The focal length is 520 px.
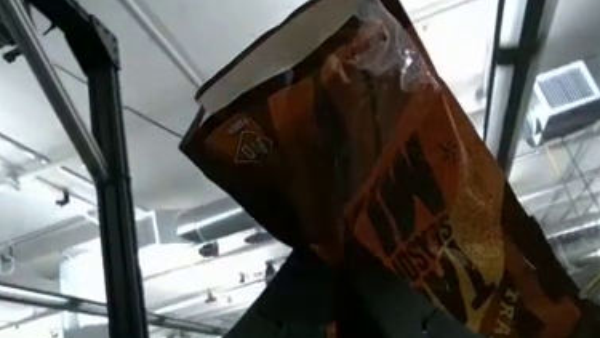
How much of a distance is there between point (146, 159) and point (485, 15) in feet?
7.06

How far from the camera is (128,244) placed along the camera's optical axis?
632 millimetres

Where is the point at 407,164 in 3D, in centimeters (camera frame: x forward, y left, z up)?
(11.4, -2.3, 0.1)

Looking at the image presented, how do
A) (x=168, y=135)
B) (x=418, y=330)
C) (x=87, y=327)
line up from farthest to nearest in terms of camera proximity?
1. (x=87, y=327)
2. (x=168, y=135)
3. (x=418, y=330)

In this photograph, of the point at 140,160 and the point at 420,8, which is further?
the point at 140,160

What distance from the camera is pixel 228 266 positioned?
4744mm

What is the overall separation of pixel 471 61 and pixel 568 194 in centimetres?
215.0

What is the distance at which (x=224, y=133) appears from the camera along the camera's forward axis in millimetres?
103

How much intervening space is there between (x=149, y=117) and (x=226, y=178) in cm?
284.3

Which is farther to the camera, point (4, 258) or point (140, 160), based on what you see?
point (4, 258)

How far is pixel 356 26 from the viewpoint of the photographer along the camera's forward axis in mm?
111

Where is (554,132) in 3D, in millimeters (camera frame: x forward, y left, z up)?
(3643, -1753, 253)

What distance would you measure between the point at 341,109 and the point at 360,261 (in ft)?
0.10

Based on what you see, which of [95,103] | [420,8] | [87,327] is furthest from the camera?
[87,327]

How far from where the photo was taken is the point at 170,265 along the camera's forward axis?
13.917ft

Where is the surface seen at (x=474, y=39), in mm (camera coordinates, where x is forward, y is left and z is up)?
(3067, -1013, 754)

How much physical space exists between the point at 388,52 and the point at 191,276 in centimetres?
470.3

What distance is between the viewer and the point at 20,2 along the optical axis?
56.8 cm

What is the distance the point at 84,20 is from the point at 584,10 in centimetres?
313.6

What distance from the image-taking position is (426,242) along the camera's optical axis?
0.11 meters

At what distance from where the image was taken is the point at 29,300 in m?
3.28

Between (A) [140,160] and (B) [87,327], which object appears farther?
(B) [87,327]

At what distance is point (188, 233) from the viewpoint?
400.8cm
